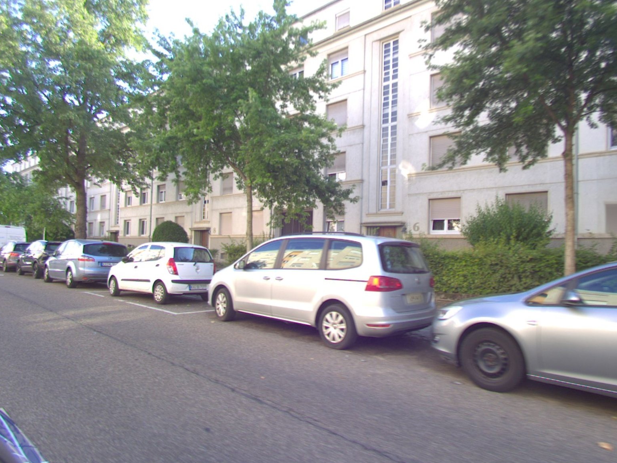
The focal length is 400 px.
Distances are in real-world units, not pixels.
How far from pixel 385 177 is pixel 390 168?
203cm

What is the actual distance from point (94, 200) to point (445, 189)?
44.5 metres

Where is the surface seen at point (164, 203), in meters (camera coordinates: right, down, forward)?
(-13.14, -2.48, 37.09)

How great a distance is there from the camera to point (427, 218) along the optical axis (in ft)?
62.5

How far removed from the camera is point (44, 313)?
819cm

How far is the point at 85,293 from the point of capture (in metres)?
12.0

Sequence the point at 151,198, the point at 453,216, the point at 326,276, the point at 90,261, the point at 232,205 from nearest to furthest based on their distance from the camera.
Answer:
the point at 326,276 → the point at 90,261 → the point at 453,216 → the point at 232,205 → the point at 151,198

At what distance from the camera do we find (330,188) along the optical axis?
15.9 metres

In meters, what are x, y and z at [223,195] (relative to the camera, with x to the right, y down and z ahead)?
(-6.53, -2.69, 31.15)

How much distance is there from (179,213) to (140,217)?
7.70m

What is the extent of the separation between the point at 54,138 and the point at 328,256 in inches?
983

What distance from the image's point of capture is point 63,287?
13722mm

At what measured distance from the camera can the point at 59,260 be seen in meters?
14.1

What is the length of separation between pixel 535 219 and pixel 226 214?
22992 mm

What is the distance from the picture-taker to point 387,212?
20963mm

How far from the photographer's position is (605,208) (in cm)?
1421

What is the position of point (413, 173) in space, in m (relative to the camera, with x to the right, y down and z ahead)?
(5.23, -2.79, 19.63)

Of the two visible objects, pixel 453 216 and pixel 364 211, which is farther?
pixel 364 211

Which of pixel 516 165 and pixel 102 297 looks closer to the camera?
pixel 102 297

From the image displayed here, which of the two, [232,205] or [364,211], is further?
[232,205]

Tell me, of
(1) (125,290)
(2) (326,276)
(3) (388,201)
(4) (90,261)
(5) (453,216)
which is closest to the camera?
(2) (326,276)

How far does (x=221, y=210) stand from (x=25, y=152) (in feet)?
42.8

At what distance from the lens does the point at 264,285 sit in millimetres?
6842
